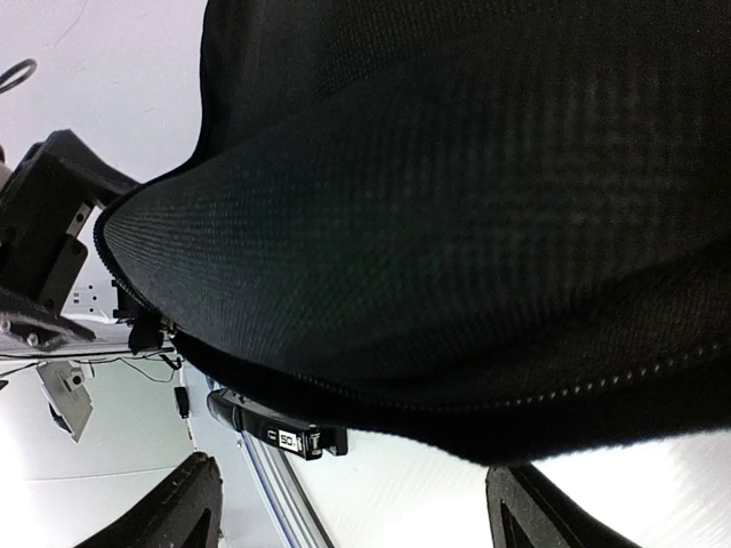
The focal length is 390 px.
**Question:** does the stapler located at (276,429) sit further than 50 centimeters away from the lens
Answer yes or no.
**Answer:** No.

**Question:** does the spot at (34,265) sit further than 30 centimeters away from the lens
Answer yes or no.
**Answer:** No.

**Question:** does the spot at (683,440) sit further than 4 centimeters away from the lens
Answer yes or no.
**Answer:** Yes.

**Question:** does the spot at (619,460) sit further than 8 centimeters away from the lens
Answer yes or no.
**Answer:** Yes.

**Question:** does the spot at (528,403) sit further than 3 centimeters away from the lens
Answer yes or no.
**Answer:** Yes.

**Question:** does the spot at (121,40) sit further than 30 centimeters away from the lens
Answer yes or no.
**Answer:** Yes.

**Question:** distance camera the spot at (297,500)
I need it in cm. Leave out the unit.
**Answer:** 33.6

